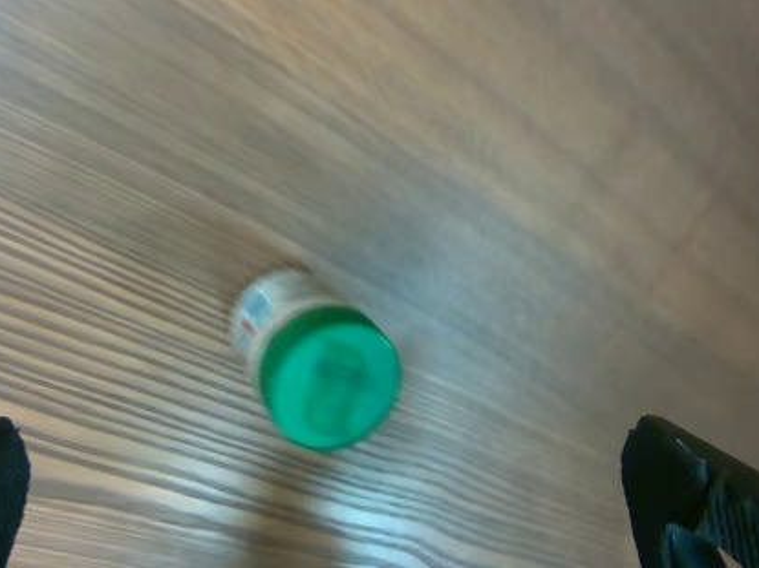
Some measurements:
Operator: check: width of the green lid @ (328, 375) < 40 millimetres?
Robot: Nope
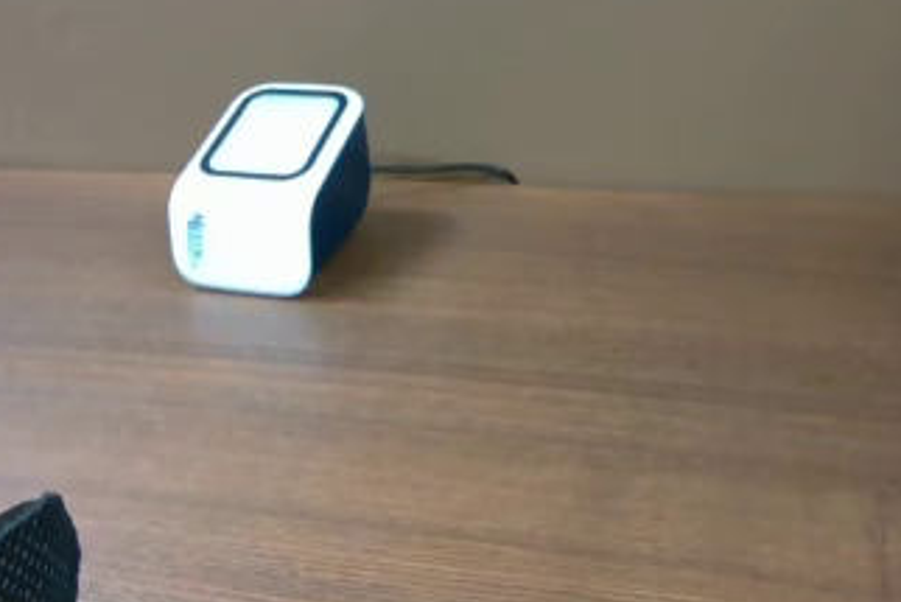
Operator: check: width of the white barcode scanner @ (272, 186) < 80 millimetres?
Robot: Nope
